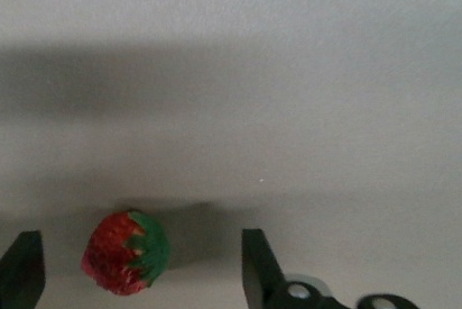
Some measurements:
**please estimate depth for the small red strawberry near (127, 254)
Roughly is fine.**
16 cm.

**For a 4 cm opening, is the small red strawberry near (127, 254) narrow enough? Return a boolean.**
True

